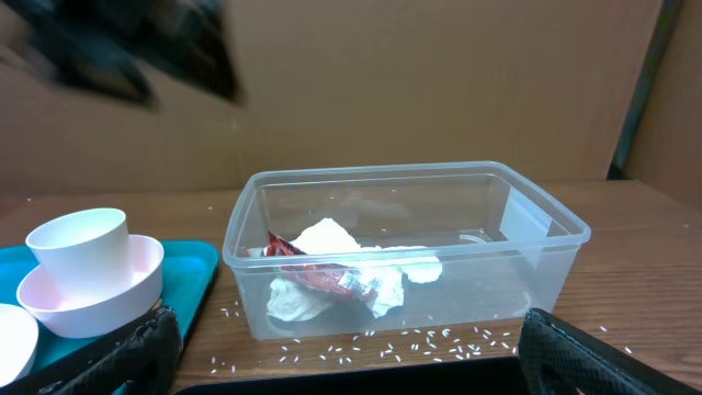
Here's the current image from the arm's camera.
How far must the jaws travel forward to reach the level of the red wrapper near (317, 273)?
16.5 centimetres
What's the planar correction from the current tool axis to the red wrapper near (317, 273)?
2.6 centimetres left and 10.6 centimetres down
